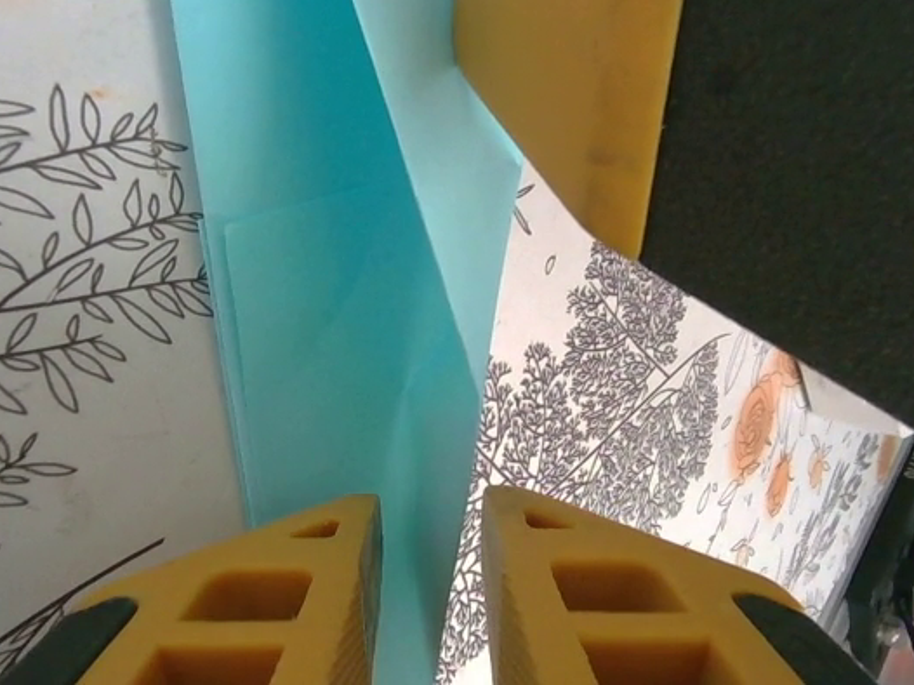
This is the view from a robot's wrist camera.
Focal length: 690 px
**What is the Euclidean distance from the gripper fingertips to the light-blue paper located at 322,285?
(a) 0.3 centimetres
(b) 3.6 centimetres
(c) 1.6 centimetres
(d) 0.8 centimetres**
b

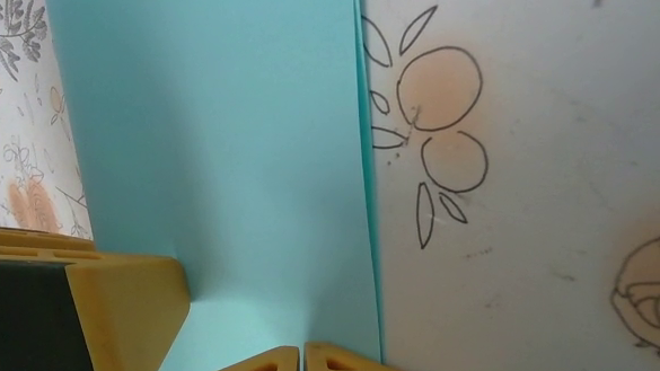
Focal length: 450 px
**What is the Euclidean distance from the gripper fingertips to the blue paper located at 210,138?
(a) 5.3 centimetres
(b) 2.7 centimetres**
a

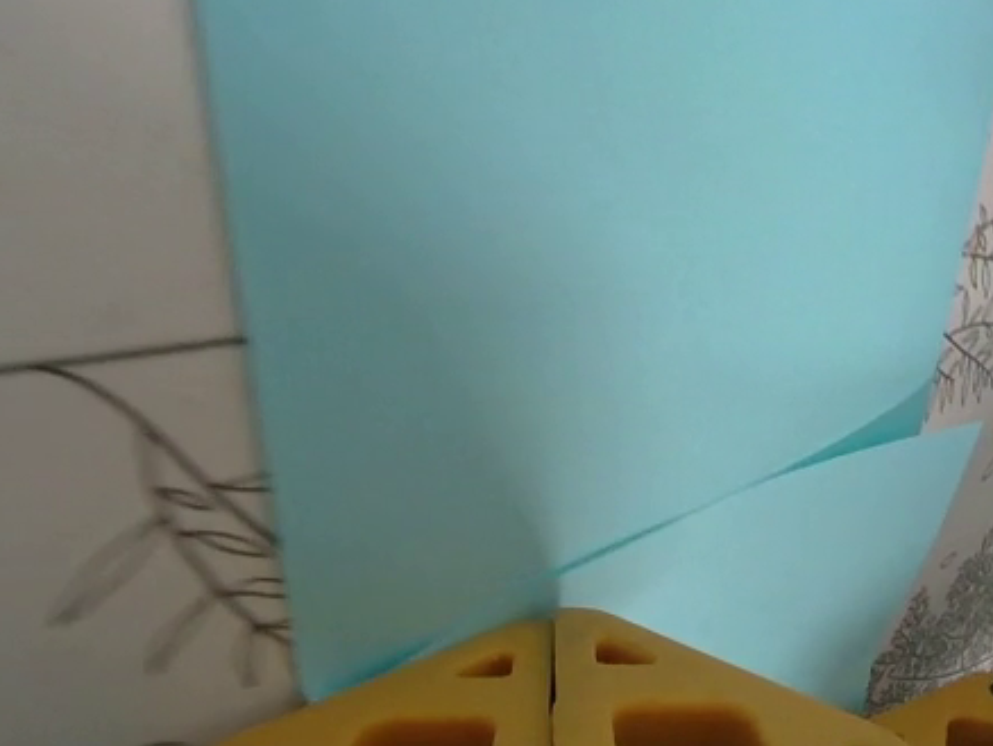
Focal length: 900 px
**What is the Euclidean distance from the gripper fingertips to the paper located at 588,166?
(a) 2.8 centimetres
(b) 5.1 centimetres**
b

